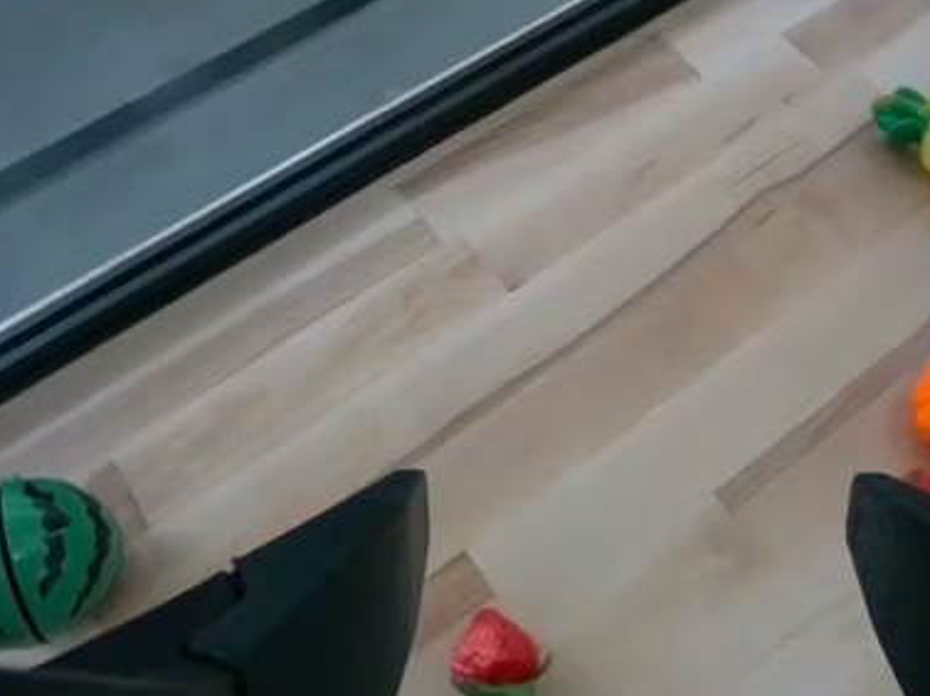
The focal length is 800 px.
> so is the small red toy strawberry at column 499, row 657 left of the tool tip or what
yes
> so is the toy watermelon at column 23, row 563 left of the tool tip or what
yes
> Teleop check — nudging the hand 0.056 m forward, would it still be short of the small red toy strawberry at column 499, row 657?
yes
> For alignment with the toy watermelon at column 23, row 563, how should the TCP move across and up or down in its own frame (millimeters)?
left by 202 mm and down by 105 mm
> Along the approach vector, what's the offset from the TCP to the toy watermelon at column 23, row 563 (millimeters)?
140 mm
